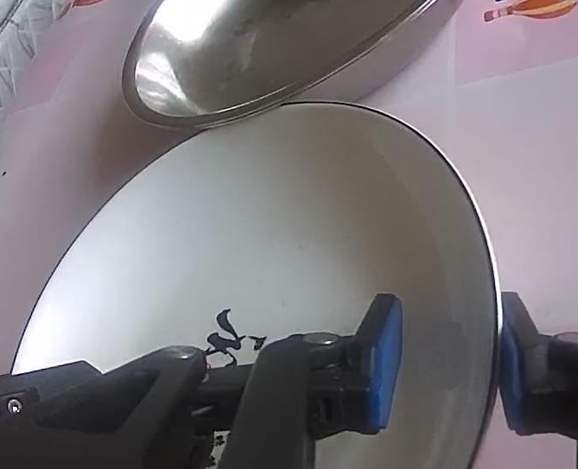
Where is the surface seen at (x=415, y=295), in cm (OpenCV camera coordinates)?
(3.1, 1.5, 15.7)

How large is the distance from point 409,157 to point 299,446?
10.7cm

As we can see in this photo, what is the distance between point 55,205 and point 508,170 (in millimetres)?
246

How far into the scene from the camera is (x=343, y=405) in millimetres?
96

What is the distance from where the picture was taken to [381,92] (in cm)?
25.3

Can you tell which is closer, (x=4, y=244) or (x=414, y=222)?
(x=414, y=222)

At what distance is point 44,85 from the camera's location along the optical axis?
1.511 feet

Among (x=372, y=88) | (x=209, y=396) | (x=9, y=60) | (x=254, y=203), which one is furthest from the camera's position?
(x=9, y=60)

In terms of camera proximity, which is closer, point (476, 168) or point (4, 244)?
point (476, 168)

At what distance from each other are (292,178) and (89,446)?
135mm

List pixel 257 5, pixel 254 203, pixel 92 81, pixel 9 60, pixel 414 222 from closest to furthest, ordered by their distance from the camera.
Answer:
1. pixel 414 222
2. pixel 254 203
3. pixel 257 5
4. pixel 92 81
5. pixel 9 60

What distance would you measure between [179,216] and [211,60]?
0.436ft

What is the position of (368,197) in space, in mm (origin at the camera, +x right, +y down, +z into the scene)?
(22, -10, 177)

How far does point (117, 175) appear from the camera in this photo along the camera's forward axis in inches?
12.56

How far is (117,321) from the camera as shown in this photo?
0.214 metres

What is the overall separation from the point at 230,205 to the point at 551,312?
10.4 centimetres

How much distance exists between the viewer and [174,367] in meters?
0.093

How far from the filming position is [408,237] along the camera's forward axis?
16.4 centimetres

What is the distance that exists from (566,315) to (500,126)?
7.7cm

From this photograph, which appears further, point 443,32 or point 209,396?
point 443,32

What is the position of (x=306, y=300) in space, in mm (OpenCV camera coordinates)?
(5, 19, 189)

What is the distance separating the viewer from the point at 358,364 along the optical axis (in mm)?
100

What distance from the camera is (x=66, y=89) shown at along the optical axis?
0.431m
